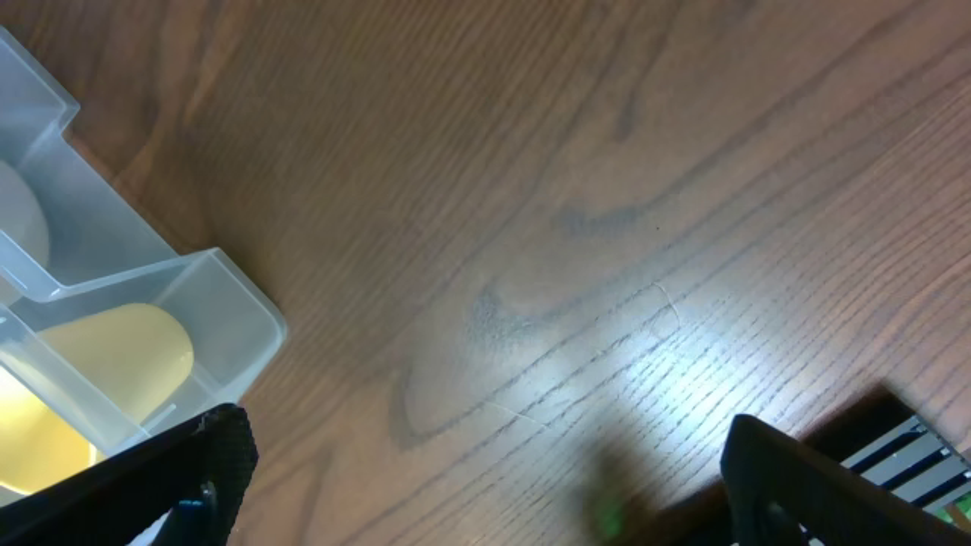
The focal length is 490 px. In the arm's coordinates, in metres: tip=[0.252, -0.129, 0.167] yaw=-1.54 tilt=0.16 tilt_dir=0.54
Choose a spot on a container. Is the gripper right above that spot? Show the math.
Container: pixel (109, 285)
Where the gripper would land: (509, 243)
Offset right in the picture ≈ -0.241 m
Offset up in the picture ≈ -0.032 m
Picture right, in the arm's axes = (cos(yaw), sin(yaw)) = (cos(-1.54), sin(-1.54)) = (0.031, -1.000)
Picture up, in the arm's axes = (-sin(yaw), cos(yaw)) = (1.000, 0.031)
Move = offset right · picture right + offset up · picture up = -0.241 · (0.031, -1.000) + (-0.032) · (1.000, 0.031) = (-0.039, 0.240) m
Goal = tip + move = (0.252, -0.129) + (-0.039, 0.240) = (0.213, 0.111) m
Length of the move = √((-0.039)² + 0.240²) = 0.243 m
Lined up (within 0.02 m)? 0.243 ≥ 0.02, so no
